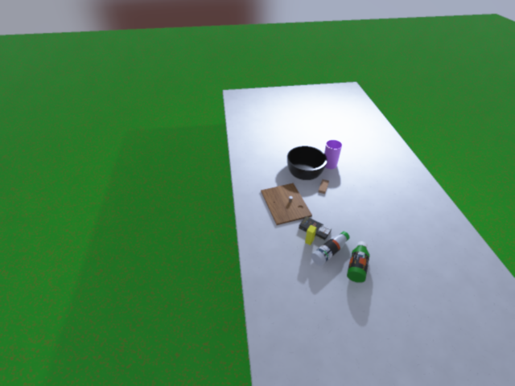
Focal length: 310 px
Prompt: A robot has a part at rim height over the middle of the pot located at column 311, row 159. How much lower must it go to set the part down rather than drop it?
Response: ~2.3 inches.

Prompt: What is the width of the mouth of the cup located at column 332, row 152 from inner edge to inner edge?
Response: ~2.4 inches.

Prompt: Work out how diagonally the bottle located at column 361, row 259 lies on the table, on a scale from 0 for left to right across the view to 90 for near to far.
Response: ~68°.

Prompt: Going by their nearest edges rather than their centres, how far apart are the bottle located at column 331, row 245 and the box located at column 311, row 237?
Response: ~1.3 inches.

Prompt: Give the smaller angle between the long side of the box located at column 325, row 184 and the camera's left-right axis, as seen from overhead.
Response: ~69°.

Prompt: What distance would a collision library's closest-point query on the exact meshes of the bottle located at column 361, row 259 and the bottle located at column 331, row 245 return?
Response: ~1.1 inches.

